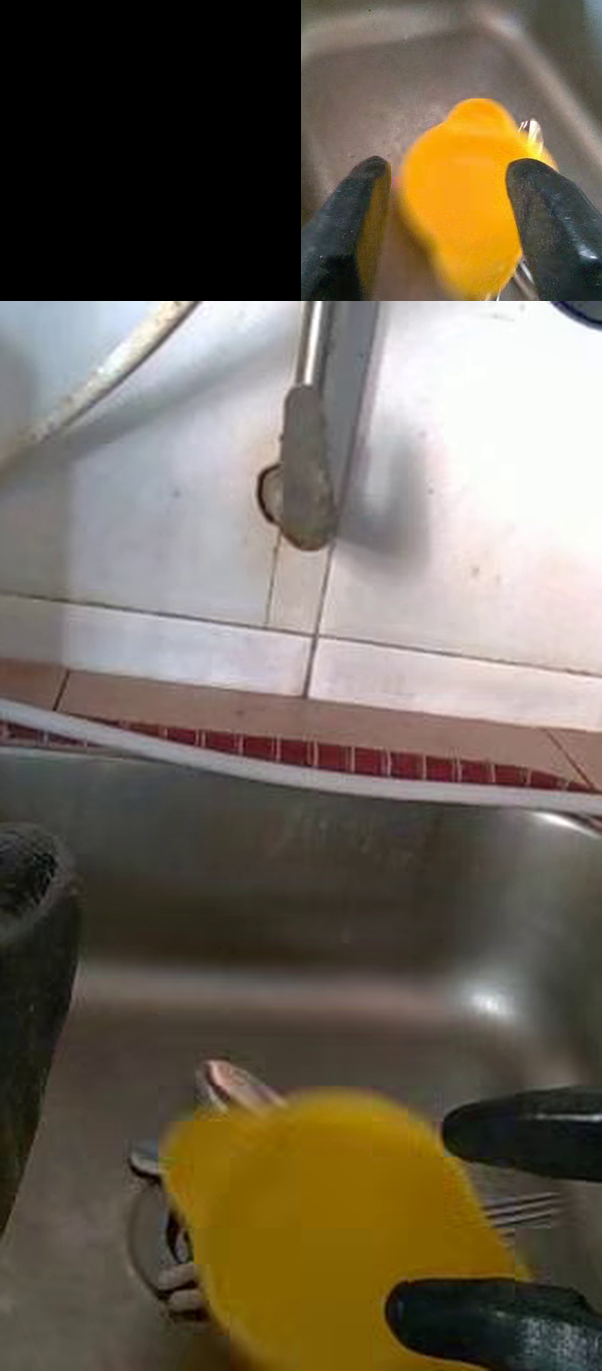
Which has the lower depth value, the spot at pixel (577, 100) or the spot at pixel (402, 104)? Answer in a sentence.
Checking the spot at pixel (577, 100) against the spot at pixel (402, 104), the one with less depth is the spot at pixel (402, 104).
I want to know how far the spot at pixel (417, 126) is from the camera. Answer in a sentence.
In this image, the depth of the spot at pixel (417, 126) is roughly 26.6cm.
Which is the far one, the spot at pixel (574, 49) or the spot at pixel (371, 177)? Answer in a sentence.
Depth comparison of the spot at pixel (574, 49) and the spot at pixel (371, 177): the farther is the spot at pixel (574, 49).
Give me the range from the camera to the spot at pixel (540, 29). Answer in a sentence.
In camera coordinates, the spot at pixel (540, 29) has a depth of 32.7cm.
i need the depth for the spot at pixel (457, 44)
Answer in a sentence.
Looking through the camera, the spot at pixel (457, 44) is about 33.1cm away.
